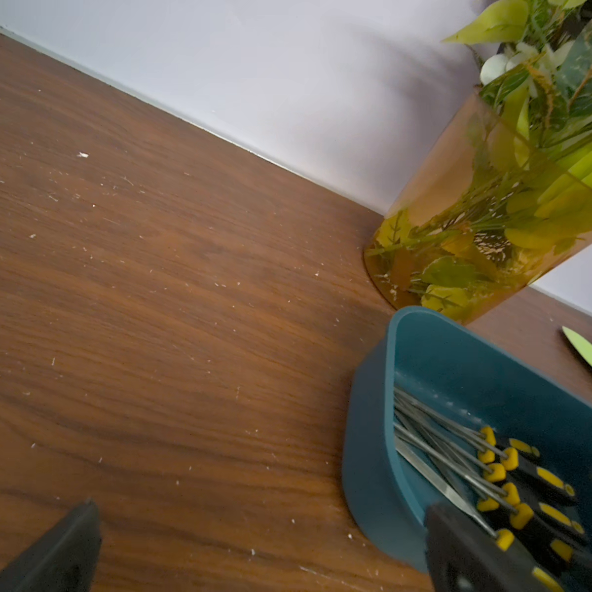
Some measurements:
Q: whats the distance to the amber vase at pixel 492,214 from the gripper fingers
Measure in mm. Return JSON.
A: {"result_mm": 306}
Q: How far does the hand need to go straight ahead to be even with the dark teal storage box at pixel 482,387 (mm)? Return JSON.
A: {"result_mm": 168}
Q: To center the gripper on the dark teal storage box at pixel 482,387, go left or right? Return JSON.
A: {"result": "right"}
